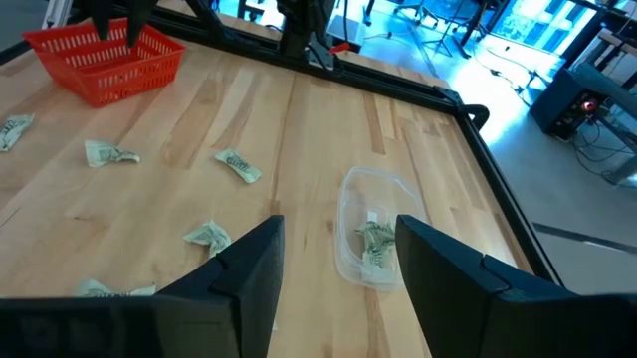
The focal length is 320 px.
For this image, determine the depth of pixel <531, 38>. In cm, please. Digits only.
405.5
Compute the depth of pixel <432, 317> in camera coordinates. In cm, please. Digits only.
8.2
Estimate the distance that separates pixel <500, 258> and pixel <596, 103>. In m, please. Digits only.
3.434
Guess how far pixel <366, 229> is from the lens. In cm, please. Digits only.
38.1
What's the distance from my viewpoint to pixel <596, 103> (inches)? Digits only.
113.2
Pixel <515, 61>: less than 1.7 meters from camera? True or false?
False
